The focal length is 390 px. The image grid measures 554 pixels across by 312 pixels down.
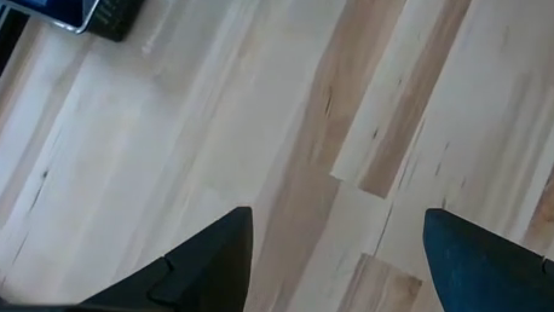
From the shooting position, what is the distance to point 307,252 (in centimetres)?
28.1

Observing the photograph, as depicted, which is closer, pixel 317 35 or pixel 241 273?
pixel 241 273

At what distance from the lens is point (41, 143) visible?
1.260 feet

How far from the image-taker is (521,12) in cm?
26.1

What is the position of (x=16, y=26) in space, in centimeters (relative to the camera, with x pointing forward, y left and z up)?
(41.6, 26.7, 13.4)

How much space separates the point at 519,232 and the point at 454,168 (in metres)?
0.056

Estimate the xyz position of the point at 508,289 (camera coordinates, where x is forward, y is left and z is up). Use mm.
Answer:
(64, -40, -23)

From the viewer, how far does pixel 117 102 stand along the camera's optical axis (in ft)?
1.191

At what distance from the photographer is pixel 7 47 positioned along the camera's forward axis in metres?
0.417

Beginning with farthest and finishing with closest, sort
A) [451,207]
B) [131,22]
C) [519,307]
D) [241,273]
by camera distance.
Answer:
[131,22] > [451,207] > [241,273] > [519,307]

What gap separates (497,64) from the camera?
0.260 m

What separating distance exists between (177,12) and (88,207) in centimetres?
19.0

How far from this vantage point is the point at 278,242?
29.0 cm

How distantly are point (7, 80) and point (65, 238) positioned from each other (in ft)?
0.607

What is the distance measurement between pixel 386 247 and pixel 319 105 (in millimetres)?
115

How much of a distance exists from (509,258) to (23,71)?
0.464 m

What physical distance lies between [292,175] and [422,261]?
11.0 cm

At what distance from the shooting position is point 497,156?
250 millimetres

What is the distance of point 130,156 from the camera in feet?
1.141

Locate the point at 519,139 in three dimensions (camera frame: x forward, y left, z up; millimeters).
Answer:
(248, -160, 11)

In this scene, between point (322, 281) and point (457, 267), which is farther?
point (322, 281)

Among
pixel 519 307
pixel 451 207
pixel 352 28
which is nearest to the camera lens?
pixel 519 307

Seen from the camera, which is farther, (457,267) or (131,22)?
(131,22)
